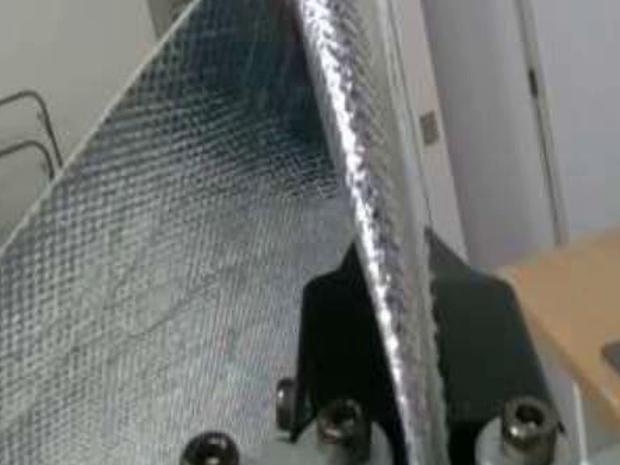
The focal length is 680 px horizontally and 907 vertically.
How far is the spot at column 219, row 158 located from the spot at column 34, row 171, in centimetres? Approx. 287.8 centimetres.
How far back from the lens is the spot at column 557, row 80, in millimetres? Approx. 1250 millimetres.
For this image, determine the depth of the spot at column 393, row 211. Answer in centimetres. Approx. 10.6 centimetres.
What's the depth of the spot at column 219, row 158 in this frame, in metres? Approx. 0.163 metres.
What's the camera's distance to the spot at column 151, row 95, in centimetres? Approx. 15.6 centimetres.
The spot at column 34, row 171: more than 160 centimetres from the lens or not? Yes.
